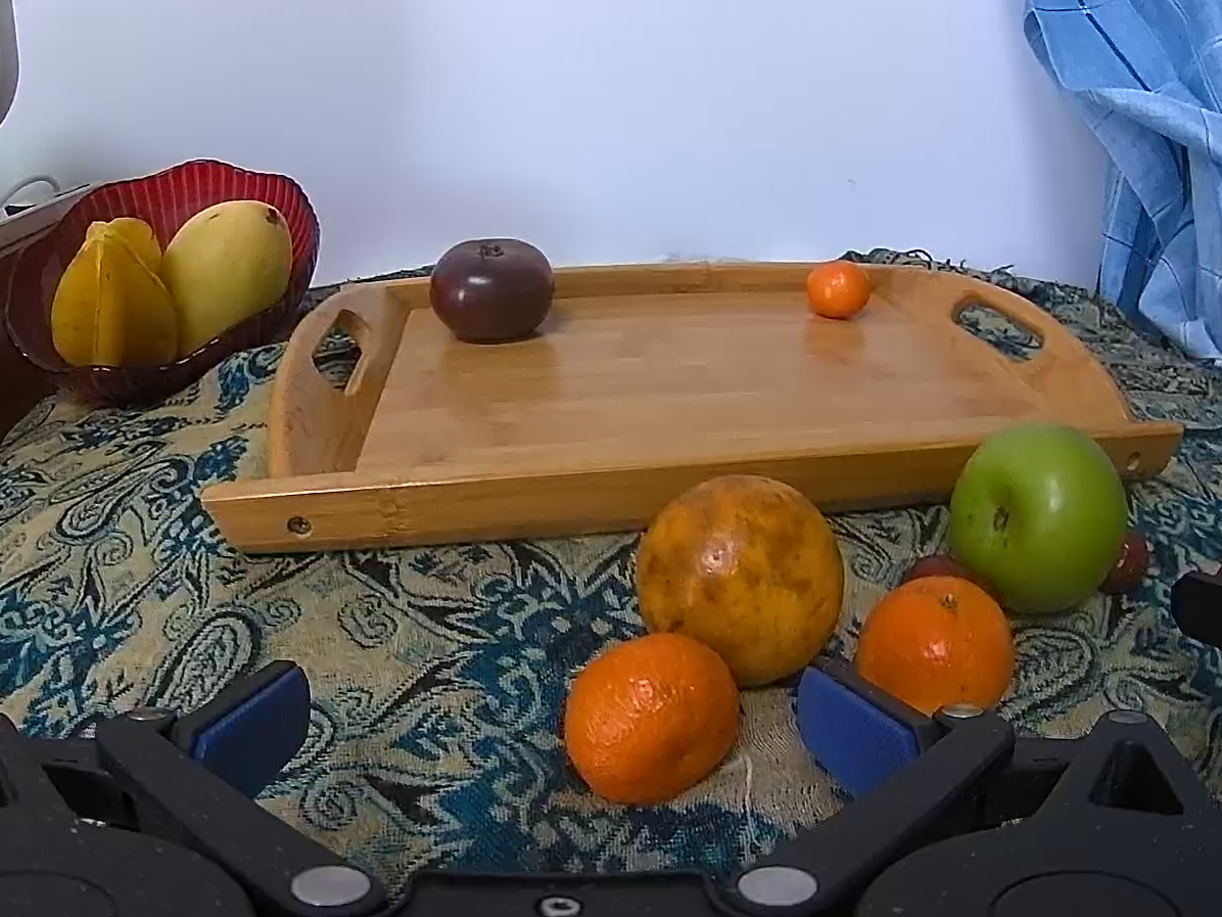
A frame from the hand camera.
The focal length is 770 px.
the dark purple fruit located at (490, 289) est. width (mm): 65
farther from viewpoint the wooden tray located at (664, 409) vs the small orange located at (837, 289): small orange
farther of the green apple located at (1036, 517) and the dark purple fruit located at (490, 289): dark purple fruit
